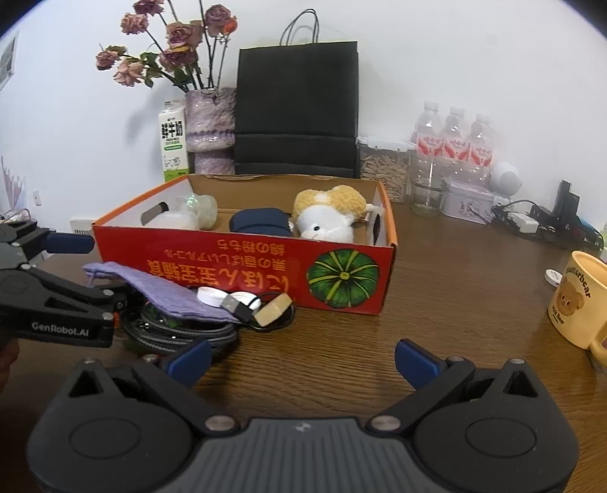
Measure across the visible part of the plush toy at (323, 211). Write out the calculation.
Real size ≈ 10.2 cm
Edges: (293, 208), (365, 216)
Size in the image = sqrt((365 - 293)^2 + (216 - 208)^2) = 72 px
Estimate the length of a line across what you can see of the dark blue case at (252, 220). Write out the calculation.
Real size ≈ 7.3 cm
Edges: (230, 219), (289, 223)
Size in the image = sqrt((289 - 230)^2 + (223 - 219)^2) = 59 px
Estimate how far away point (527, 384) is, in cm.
6.4
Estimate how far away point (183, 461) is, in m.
0.041
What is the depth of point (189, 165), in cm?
63.6
